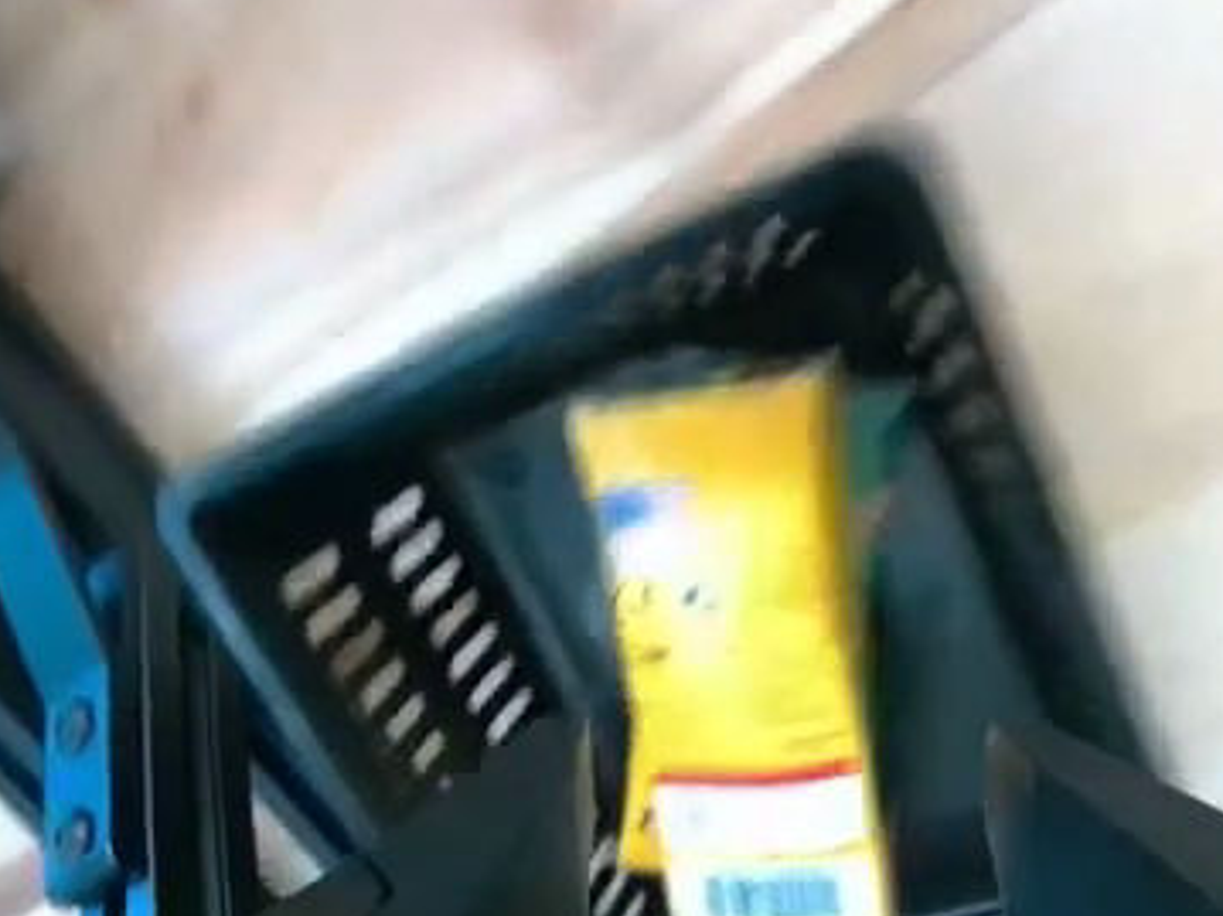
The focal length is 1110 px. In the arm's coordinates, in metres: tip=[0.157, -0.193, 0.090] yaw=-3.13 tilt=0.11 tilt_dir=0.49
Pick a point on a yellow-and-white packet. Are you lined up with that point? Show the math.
Yellow-and-white packet: pixel (734, 638)
Going straight down, the gripper lands at: (785, 565)
Offset right in the image ≈ -0.007 m
Offset up in the image ≈ -0.013 m
Image right, in the arm's axes = (cos(yaw), sin(yaw)) = (cos(-3.13), sin(-3.13)) = (-1.000, -0.012)
Image up, in the arm's axes = (-sin(yaw), cos(yaw)) = (0.012, -1.000)
Move = offset right * image right + offset up * image up = -0.007 * (-1.000, -0.012) + (-0.013) * (0.012, -1.000) = (0.007, 0.013) m
Target = tip + move = (0.157, -0.193) + (0.007, 0.013) = (0.164, -0.180) m
Distance to move = sqrt(0.007^2 + 0.013^2) = 0.015 m
Lined up (within 0.02 m)? 0.015 < 0.02, so yes
